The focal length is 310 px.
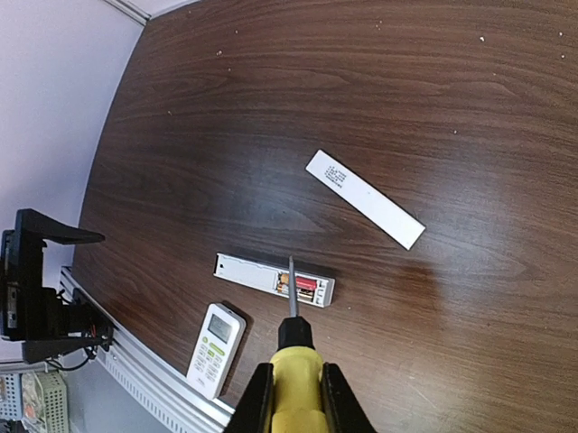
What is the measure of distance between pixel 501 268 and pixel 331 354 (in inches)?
7.98

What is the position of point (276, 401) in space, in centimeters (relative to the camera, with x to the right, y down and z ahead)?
(-0.4, 4.9, 7.0)

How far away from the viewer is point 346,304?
1.043 feet

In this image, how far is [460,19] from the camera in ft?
0.970

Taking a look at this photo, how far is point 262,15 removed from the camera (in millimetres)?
447

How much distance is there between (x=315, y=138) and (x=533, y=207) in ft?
0.854

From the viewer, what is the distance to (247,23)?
18.07 inches

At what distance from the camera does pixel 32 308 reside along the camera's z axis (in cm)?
20.9

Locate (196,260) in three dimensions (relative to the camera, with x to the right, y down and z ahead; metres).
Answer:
(-0.139, 0.066, 0.424)

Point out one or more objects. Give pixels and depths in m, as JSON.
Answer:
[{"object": "screwdriver", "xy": [293, 347], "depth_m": 0.100}]

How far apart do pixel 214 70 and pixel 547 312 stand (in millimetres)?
574

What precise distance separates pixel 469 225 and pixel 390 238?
0.084 meters

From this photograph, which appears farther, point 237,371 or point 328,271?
point 237,371

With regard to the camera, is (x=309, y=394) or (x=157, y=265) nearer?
(x=309, y=394)

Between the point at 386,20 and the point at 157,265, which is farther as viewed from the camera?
the point at 157,265

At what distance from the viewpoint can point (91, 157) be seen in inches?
25.73

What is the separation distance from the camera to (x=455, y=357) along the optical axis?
0.256 meters

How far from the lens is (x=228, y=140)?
429 millimetres
